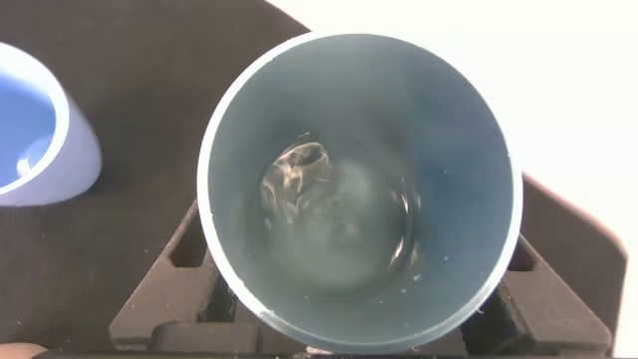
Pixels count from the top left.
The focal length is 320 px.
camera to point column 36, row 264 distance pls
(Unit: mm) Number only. 231
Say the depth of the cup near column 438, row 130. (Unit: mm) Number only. 102
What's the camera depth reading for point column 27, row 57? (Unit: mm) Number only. 162
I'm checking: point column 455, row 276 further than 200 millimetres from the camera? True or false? False.
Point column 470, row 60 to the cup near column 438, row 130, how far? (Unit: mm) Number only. 367
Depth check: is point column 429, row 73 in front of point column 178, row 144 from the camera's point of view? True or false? True.
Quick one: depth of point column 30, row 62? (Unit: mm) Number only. 162
